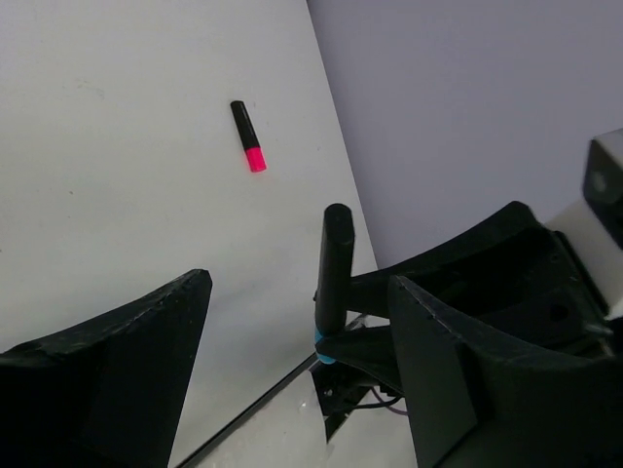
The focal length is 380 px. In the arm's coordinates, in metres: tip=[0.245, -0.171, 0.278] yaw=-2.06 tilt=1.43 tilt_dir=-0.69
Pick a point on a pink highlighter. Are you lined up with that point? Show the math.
Pink highlighter: at (251, 146)
Going straight down, the gripper lands at: (18, 342)
Error right in the image ≈ 0.198 m
Error up in the image ≈ 0.305 m
Image right, in the arm's axes = (cos(yaw), sin(yaw)) = (cos(-2.06), sin(-2.06)) = (-0.470, -0.883)
Image up, in the arm's axes = (-sin(yaw), cos(yaw)) = (0.883, -0.470)
Move = error right × image right + error up × image up = 0.198 × (-0.470, -0.883) + 0.305 × (0.883, -0.470) = (0.176, -0.318) m
Target = tip + move = (0.245, -0.171) + (0.176, -0.318) = (0.421, -0.489) m
Length of the move = √(0.176² + (-0.318)²) = 0.363 m
Lined up (within 0.02 m)? 0.363 ≥ 0.02, so no
